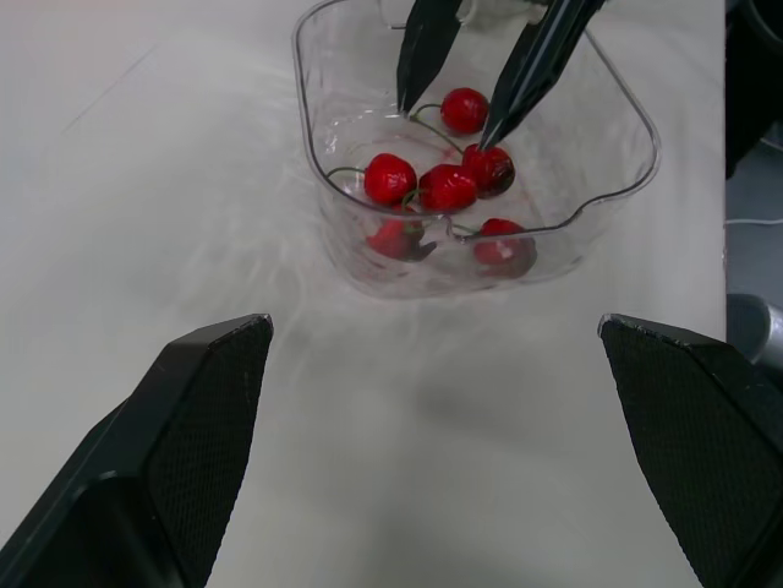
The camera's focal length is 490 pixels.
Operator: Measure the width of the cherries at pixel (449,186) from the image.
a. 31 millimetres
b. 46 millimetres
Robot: a
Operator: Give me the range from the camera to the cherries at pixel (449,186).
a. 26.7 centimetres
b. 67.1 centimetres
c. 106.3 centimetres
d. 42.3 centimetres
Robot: a
